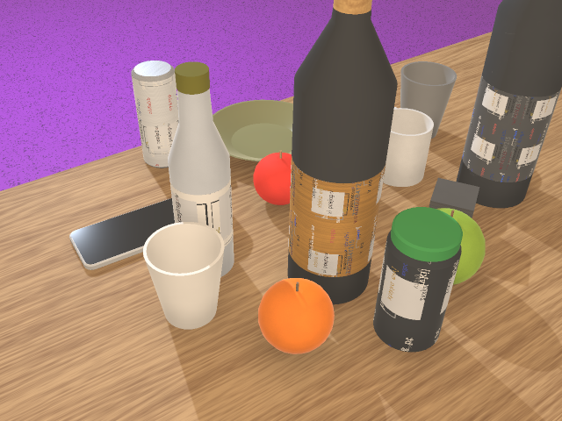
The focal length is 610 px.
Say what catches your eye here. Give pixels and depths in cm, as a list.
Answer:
- can (155, 110): 76.2 cm
- cup (183, 255): 61.8 cm
- bottle (340, 153): 51.7 cm
- plate (255, 128): 89.8 cm

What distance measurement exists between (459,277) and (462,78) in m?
0.532

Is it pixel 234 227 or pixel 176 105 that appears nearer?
pixel 234 227

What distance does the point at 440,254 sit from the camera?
0.506 m

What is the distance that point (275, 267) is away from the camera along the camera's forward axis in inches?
26.61

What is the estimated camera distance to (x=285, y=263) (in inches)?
26.79

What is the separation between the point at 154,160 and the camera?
810mm

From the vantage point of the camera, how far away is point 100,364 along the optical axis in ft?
1.869

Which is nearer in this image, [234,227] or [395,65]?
[234,227]

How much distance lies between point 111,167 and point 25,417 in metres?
0.379

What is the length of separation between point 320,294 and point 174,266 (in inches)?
6.16

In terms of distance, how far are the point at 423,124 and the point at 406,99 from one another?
0.245 feet

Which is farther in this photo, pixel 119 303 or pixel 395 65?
pixel 395 65

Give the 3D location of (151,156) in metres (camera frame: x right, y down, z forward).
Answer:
(-0.171, -0.071, 0.807)

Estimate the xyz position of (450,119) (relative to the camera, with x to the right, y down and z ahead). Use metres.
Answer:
(0.258, -0.139, 0.936)

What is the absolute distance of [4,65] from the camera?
8.083 feet

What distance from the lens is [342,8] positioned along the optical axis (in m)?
0.472

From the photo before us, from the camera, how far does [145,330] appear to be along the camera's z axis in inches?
23.73
